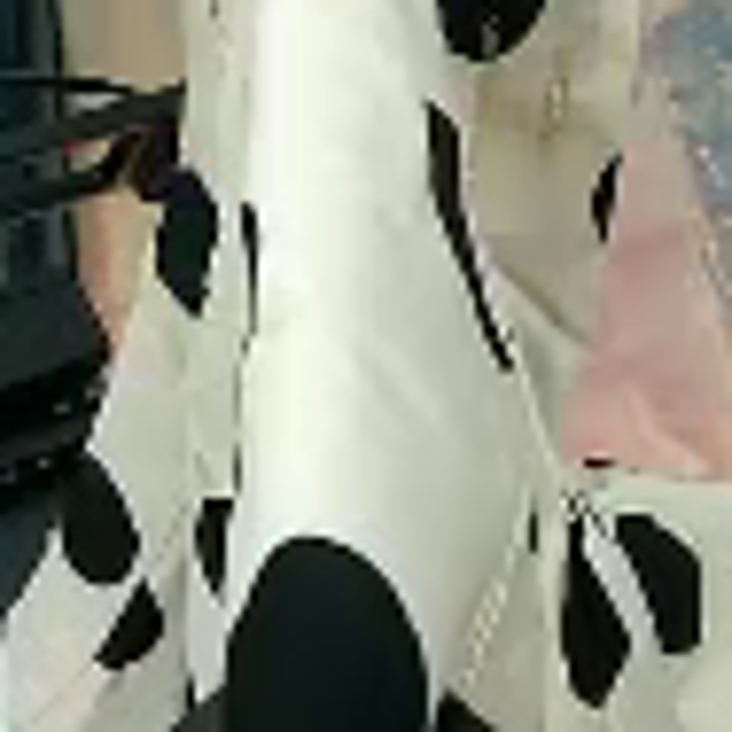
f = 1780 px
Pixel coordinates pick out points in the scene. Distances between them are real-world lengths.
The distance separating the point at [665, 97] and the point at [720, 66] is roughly 2 cm.
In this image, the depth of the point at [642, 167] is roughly 65 cm.
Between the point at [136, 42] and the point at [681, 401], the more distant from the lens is the point at [136, 42].
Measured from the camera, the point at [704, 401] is 56 cm away.
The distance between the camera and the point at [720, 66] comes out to 67 cm.
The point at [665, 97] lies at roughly 67 cm from the camera.
